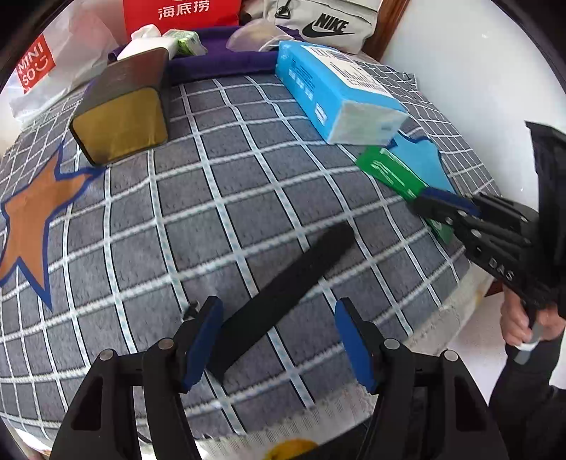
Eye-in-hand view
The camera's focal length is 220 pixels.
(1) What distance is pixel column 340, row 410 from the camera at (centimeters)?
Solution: 10.6 centimeters.
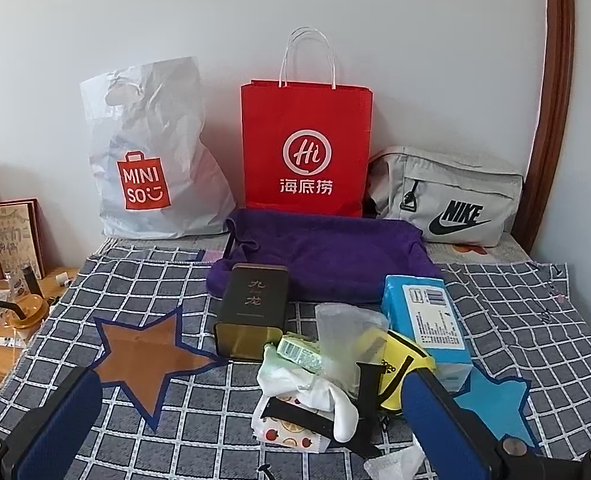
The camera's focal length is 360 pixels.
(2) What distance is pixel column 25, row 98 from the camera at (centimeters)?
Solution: 61.6 centimeters.
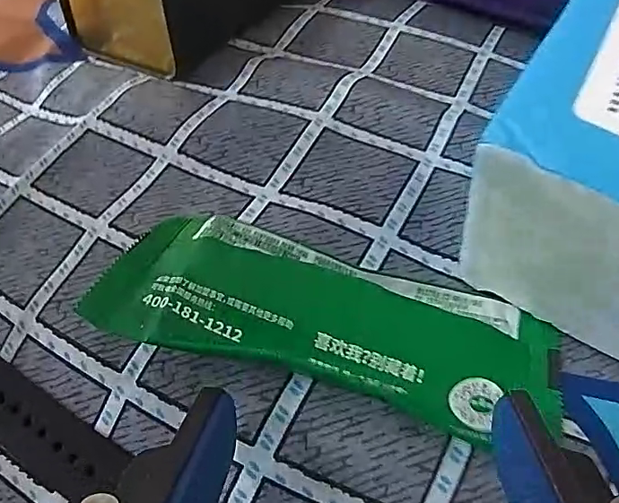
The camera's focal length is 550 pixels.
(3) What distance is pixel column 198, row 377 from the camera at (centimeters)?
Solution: 14.2 centimeters.
